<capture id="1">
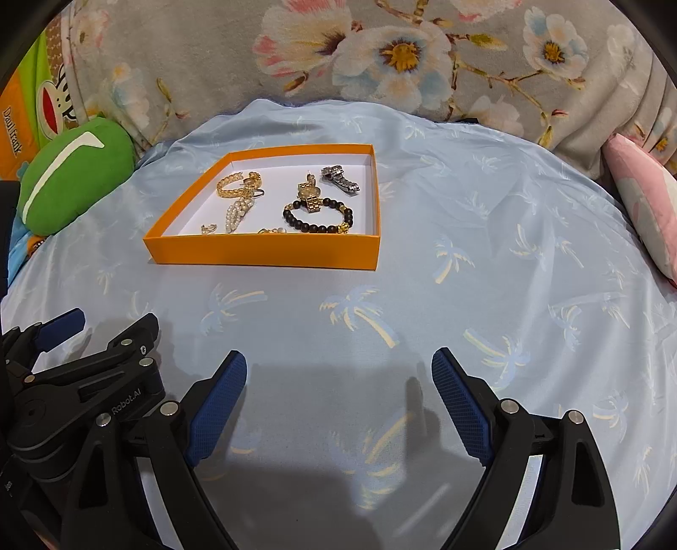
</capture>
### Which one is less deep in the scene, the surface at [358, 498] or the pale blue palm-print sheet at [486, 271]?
Between the surface at [358, 498] and the pale blue palm-print sheet at [486, 271], the lens is nearest to the surface at [358, 498].

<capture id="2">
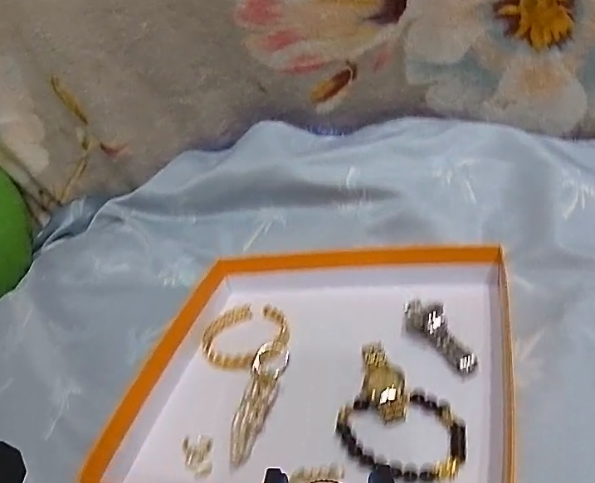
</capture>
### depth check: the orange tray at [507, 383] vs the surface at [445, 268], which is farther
Looking at the orange tray at [507, 383] and the surface at [445, 268], the one further back is the surface at [445, 268].

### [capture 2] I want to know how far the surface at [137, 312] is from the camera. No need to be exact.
From where the picture was taken, the surface at [137, 312] is about 16 inches away.

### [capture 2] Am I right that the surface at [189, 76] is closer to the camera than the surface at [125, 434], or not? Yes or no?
No.

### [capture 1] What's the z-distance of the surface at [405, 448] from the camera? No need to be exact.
Relative to the camera, the surface at [405, 448] sits at a depth of 4 inches.

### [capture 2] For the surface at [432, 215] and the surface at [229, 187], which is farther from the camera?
In terms of distance to the camera, between the surface at [432, 215] and the surface at [229, 187] the larger belongs to the surface at [229, 187].

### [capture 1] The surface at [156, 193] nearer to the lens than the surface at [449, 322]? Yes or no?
No.

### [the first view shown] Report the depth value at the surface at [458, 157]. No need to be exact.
The surface at [458, 157] has a depth from the camera of 12 inches.

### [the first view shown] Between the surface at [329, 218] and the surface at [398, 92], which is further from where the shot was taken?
Ranking the surface at [398, 92] and the surface at [329, 218] by depth, the farther comes out as the surface at [398, 92].

